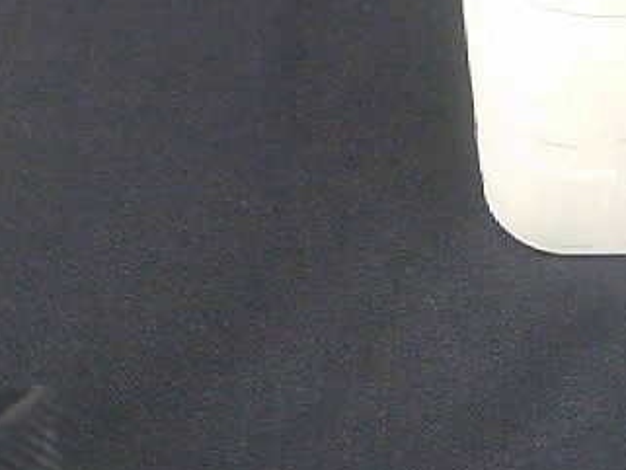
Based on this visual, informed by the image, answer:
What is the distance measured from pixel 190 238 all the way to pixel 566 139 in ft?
0.541

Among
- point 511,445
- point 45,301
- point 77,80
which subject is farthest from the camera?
point 77,80

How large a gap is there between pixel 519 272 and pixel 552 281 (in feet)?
0.043

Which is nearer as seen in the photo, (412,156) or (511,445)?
(511,445)

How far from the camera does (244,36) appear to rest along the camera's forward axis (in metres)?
0.453

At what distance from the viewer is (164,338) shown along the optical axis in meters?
0.378

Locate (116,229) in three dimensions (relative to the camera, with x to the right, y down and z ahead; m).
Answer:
(-0.079, -0.003, 0.407)

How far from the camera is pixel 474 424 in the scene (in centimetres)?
34.2

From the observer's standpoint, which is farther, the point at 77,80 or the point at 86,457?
the point at 77,80

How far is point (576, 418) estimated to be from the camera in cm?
33.8

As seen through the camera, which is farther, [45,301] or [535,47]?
[45,301]

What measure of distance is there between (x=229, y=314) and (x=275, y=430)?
0.051 m

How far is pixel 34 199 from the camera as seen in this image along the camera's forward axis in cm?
42.0

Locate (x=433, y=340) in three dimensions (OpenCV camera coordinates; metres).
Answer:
(0.045, 0.039, 0.361)

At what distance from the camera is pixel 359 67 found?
435 millimetres

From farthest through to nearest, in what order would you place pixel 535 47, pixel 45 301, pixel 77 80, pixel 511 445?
pixel 77 80
pixel 45 301
pixel 511 445
pixel 535 47

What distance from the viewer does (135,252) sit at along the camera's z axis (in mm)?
400

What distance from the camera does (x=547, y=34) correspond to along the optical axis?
259mm

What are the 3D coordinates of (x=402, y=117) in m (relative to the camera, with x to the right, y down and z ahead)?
(0.039, -0.050, 0.417)

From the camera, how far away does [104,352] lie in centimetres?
37.8

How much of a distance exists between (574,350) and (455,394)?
0.047 meters

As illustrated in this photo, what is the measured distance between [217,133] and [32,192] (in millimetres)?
79

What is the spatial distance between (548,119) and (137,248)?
0.182 m
